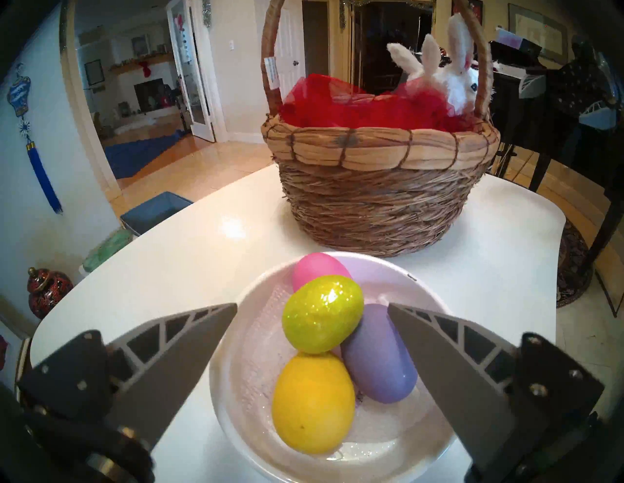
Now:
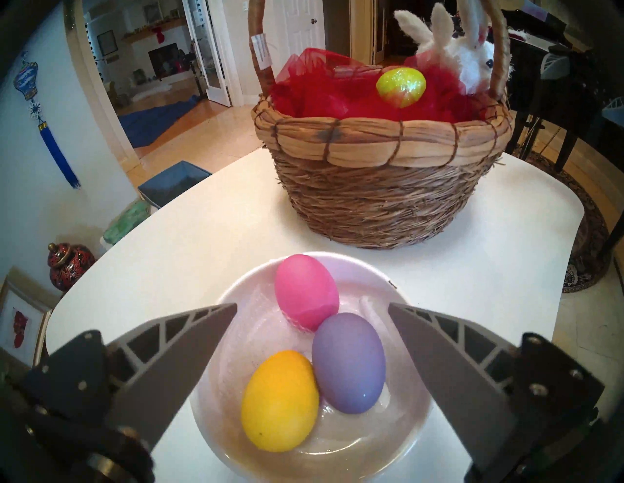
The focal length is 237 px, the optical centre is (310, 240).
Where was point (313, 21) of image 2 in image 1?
[295, 62]
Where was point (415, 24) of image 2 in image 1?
[405, 55]
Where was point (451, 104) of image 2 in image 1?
[440, 125]
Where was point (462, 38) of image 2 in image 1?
[449, 65]
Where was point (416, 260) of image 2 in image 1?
[420, 266]
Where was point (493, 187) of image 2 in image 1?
[480, 201]
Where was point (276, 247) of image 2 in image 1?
[281, 259]
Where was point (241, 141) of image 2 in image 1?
[224, 175]
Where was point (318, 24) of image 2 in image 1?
[300, 66]
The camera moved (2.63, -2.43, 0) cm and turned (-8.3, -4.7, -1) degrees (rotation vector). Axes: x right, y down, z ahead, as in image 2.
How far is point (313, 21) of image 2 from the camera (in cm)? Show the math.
In image 1: (295, 62)
Lens distortion: too large to triangulate
Depth by eye ≈ 256.4 cm
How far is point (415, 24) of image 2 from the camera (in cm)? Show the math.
In image 1: (405, 55)
Lens distortion: too large to triangulate
Depth by eye ≈ 21.0 cm
